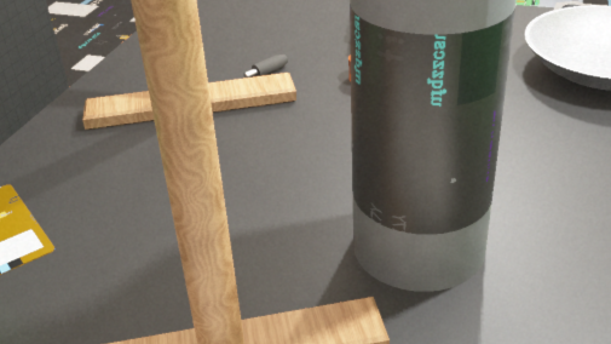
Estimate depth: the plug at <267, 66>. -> 598 mm.
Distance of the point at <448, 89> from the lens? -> 322 mm.
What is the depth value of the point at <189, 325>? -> 383 mm.
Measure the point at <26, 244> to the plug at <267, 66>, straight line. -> 245 mm.
